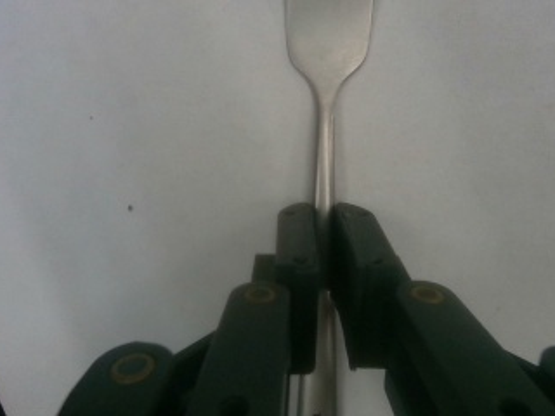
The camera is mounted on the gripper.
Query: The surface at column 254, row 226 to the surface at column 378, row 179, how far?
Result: 3.9 cm
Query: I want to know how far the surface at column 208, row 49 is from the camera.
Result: 10.9 cm
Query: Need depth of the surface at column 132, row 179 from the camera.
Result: 11.3 cm
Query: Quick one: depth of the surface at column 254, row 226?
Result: 11.2 cm
